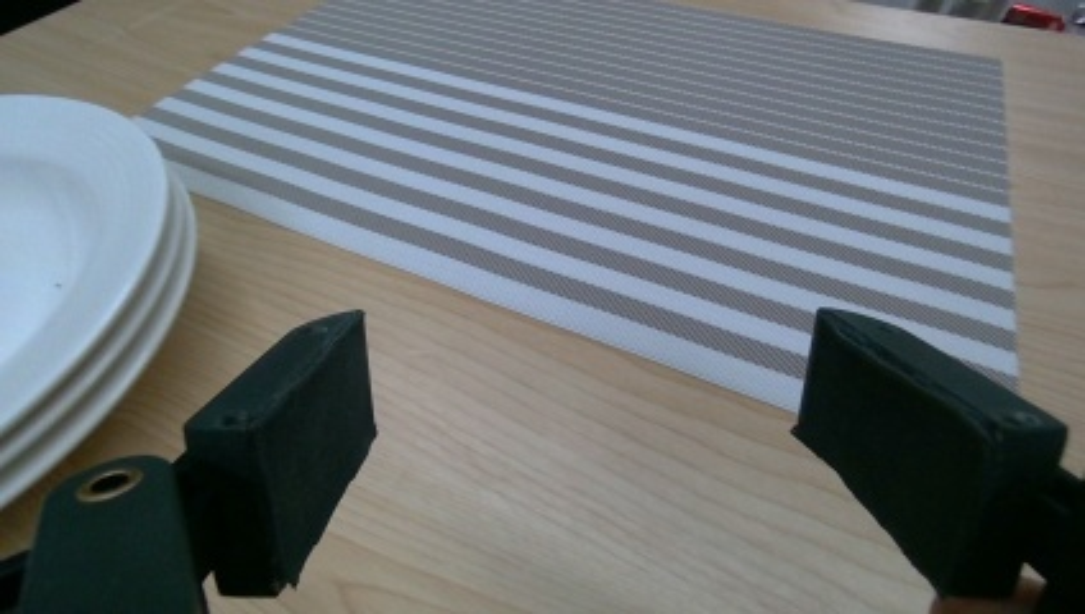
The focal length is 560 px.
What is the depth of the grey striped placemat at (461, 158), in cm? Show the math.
True size ≈ 45.3 cm
Opposite edges: (157, 105), (1009, 255)
Size in pixels = √((1009 - 157)² + (255 - 105)²) = 865 px
Distance from the camera = focal length × true size / size in pixels = 560 × 45.3 / 865 = 29.3 cm
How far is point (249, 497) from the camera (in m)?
0.064
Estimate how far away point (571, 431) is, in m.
0.193
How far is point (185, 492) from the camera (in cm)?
6.4
